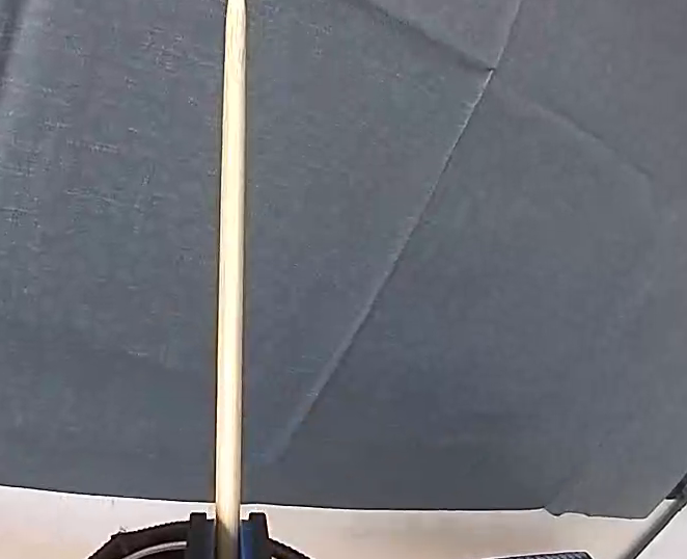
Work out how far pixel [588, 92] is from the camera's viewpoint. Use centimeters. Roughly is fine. About 33cm.
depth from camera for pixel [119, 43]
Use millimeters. About 221mm.
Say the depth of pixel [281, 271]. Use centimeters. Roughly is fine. About 31cm.
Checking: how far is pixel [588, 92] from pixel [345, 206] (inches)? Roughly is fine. About 6in.
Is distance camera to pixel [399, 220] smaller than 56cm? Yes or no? Yes.
